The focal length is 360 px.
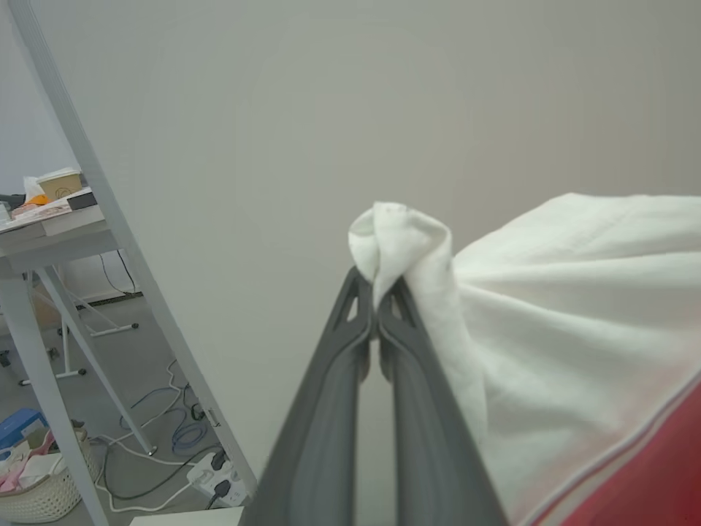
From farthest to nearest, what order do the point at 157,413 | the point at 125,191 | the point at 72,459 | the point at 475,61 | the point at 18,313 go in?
the point at 157,413
the point at 72,459
the point at 18,313
the point at 125,191
the point at 475,61

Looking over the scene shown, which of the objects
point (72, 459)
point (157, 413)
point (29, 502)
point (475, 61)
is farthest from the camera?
point (157, 413)

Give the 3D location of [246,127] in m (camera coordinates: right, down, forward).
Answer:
(-0.113, -0.148, 0.385)

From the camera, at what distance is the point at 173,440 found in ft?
4.011

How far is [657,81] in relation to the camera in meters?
0.337

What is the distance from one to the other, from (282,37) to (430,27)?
15.0 centimetres

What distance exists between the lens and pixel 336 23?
1.145 feet

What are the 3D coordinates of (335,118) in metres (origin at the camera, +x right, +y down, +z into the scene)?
(-0.015, -0.153, 0.372)

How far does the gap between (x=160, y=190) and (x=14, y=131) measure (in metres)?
2.446

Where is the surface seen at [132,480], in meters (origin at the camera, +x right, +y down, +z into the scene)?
(-0.662, 0.662, 1.093)

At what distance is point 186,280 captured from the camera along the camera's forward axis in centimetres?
46.1

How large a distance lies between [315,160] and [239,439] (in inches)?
17.34

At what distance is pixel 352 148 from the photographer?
378mm

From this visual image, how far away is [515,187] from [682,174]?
0.170 meters

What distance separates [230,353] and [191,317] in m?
0.072

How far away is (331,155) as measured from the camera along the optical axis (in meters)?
0.383

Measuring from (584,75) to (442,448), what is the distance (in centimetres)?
42.5

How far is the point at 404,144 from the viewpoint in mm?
370

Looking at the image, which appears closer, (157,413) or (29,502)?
(29,502)

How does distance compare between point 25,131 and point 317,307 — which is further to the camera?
point 25,131

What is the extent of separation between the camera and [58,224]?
1.822 feet

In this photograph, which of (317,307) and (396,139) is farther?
(317,307)

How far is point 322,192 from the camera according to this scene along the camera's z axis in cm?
39.7
